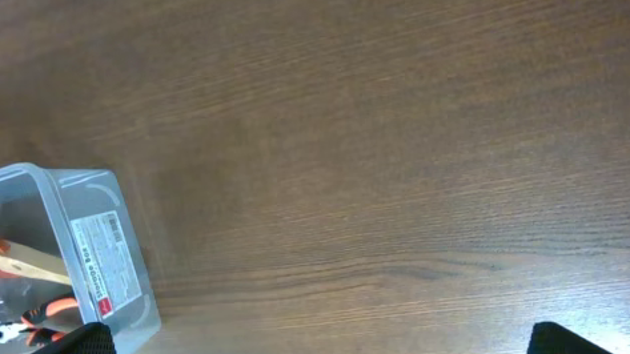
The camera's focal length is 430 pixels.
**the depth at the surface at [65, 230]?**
32 cm

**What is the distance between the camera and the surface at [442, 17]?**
34 cm

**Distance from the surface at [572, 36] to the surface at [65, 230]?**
40 cm

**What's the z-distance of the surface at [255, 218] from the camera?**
39 cm

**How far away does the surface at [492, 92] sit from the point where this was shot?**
34 cm

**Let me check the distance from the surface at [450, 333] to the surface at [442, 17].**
26 cm

